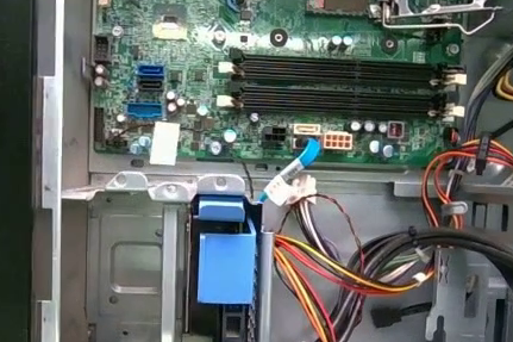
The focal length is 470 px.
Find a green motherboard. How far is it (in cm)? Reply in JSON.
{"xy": [236, 33], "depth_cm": 30.7}
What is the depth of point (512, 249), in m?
0.24
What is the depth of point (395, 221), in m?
0.33
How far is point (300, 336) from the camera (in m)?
0.33
